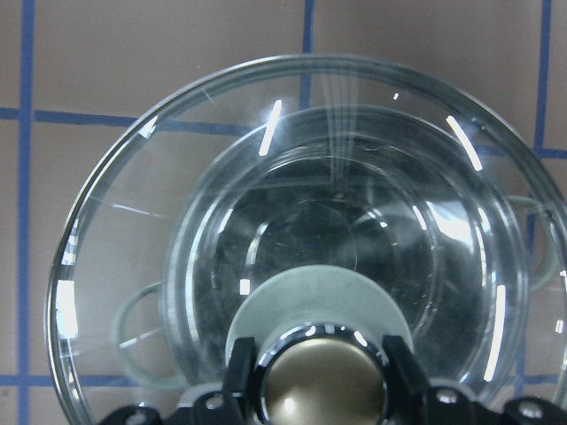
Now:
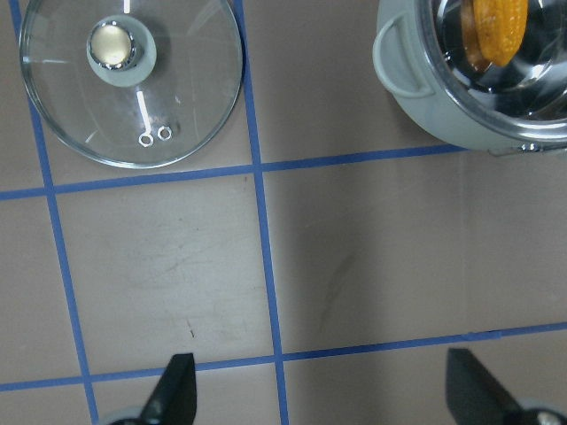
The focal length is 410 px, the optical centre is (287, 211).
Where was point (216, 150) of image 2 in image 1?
out of view
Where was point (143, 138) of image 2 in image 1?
out of view
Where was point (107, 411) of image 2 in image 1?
out of view
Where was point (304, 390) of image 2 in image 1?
out of view
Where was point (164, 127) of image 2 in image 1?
out of view
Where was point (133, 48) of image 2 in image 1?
out of view
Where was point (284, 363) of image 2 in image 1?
out of view
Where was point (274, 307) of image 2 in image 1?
out of view
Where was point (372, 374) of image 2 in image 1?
out of view
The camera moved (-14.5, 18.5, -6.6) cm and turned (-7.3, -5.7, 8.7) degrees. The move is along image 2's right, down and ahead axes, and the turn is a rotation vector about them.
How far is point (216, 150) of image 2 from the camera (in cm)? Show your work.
Same point in image 1: out of view, so can't triangulate
Estimated depth ≈ 46.6 cm
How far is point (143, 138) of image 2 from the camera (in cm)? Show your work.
Same point in image 1: out of view, so can't triangulate
Estimated depth ≈ 46.1 cm
